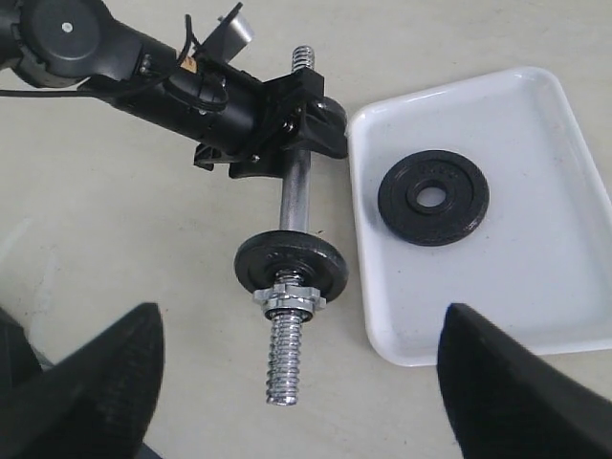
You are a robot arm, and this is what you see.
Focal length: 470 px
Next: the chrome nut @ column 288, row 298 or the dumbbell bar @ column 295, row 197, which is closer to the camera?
chrome nut
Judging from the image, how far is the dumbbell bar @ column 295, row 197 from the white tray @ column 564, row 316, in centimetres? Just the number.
21
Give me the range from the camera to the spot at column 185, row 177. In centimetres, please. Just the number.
53
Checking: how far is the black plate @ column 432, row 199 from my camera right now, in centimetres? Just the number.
42
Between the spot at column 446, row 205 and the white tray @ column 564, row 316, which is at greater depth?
spot at column 446, row 205
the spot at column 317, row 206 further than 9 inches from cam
yep
